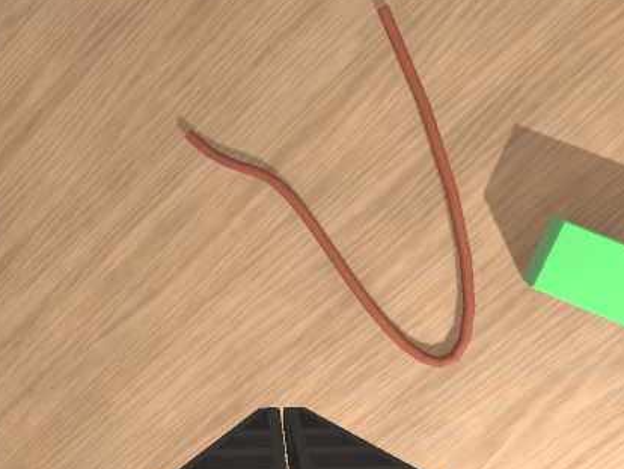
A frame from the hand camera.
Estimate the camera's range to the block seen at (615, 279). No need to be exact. 13 inches
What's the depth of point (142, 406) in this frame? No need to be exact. 16 inches
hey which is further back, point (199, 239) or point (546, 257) Point (199, 239)
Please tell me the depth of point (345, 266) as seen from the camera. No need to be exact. 15 inches
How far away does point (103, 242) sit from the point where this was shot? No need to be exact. 16 inches
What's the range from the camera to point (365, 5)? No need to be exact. 15 inches
